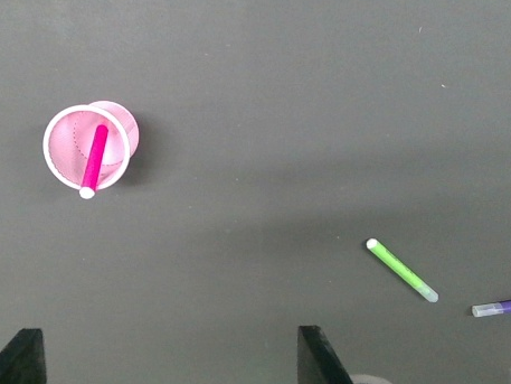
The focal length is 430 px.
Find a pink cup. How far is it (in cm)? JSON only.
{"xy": [121, 124], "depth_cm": 44.4}
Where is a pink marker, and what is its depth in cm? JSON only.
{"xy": [88, 186], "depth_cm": 44.1}
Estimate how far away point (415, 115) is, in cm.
53.7
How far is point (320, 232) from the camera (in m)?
0.58
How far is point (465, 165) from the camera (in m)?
0.56
